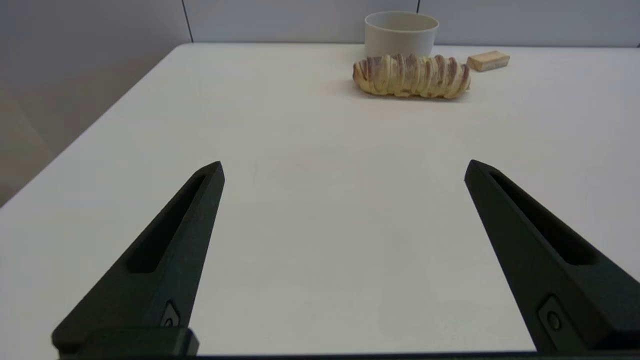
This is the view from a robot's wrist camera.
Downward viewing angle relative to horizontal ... 41°
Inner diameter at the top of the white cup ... 3.9in
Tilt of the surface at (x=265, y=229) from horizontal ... 0°
